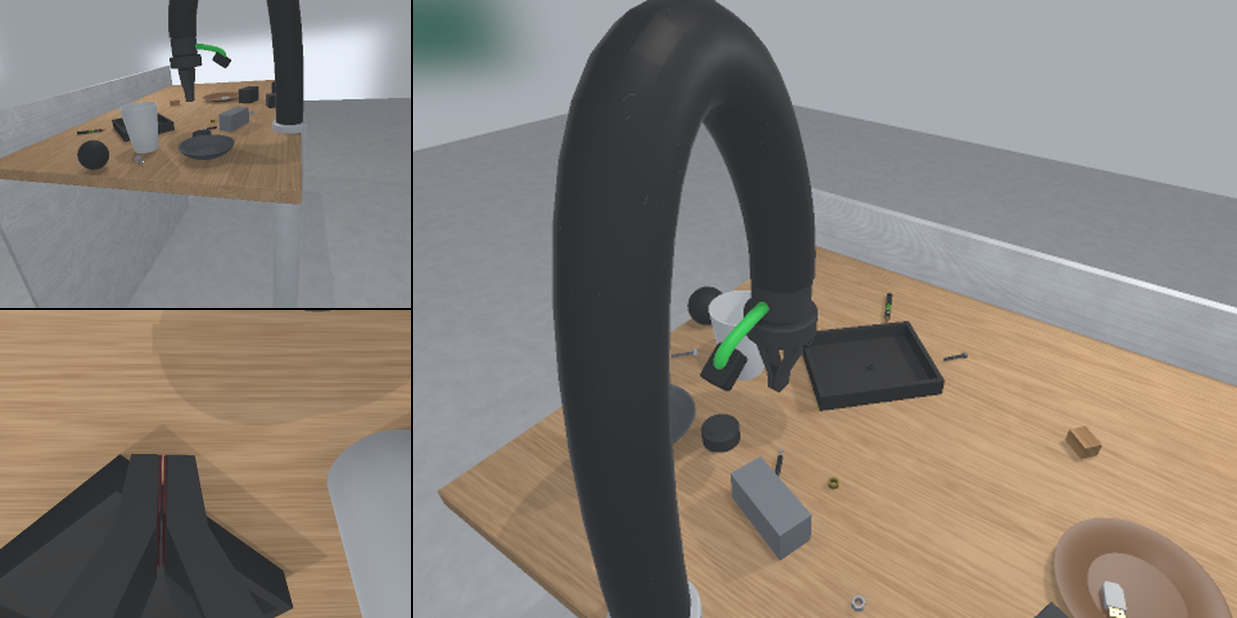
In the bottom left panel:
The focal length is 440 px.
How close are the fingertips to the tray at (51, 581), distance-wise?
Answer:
About 8.5 inches straight-line.
